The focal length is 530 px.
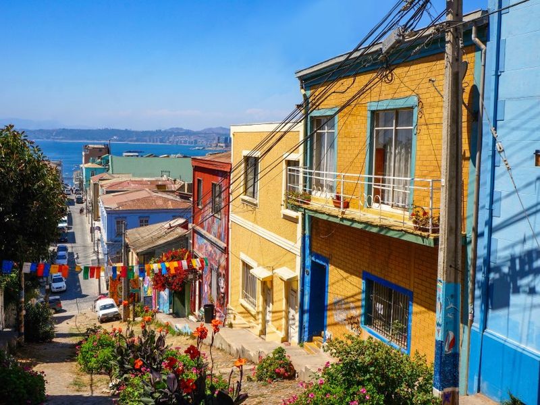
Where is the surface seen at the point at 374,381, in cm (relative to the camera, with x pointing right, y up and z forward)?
(156, -265, 784)

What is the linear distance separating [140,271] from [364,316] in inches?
544

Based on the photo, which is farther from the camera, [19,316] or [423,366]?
[19,316]

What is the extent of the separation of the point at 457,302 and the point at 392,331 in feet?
16.0

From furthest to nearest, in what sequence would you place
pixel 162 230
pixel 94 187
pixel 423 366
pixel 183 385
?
pixel 94 187, pixel 162 230, pixel 423 366, pixel 183 385

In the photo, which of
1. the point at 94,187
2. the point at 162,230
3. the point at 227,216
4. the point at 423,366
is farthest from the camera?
the point at 94,187

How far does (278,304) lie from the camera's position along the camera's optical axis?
1681 cm

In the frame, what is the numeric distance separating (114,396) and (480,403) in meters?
7.31

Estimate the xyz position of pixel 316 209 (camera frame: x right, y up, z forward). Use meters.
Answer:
(1.10, -0.17, 12.53)

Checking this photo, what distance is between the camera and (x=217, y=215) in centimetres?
2247

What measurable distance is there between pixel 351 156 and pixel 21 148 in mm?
9539

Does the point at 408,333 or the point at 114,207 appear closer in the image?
the point at 408,333

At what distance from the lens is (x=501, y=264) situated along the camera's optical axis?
8.49 metres

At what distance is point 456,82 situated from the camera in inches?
252

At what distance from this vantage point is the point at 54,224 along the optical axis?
630 inches

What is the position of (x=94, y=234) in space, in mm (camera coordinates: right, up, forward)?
(-23035, -4216, 69562)

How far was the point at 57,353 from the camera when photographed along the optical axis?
16.7m

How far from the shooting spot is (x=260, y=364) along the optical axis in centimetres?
1264

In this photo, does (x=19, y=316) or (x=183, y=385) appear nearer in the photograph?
(x=183, y=385)

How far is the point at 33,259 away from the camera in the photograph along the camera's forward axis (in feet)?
52.9

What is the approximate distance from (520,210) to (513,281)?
3.66 ft

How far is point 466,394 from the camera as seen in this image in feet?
29.9

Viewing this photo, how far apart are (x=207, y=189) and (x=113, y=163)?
190ft
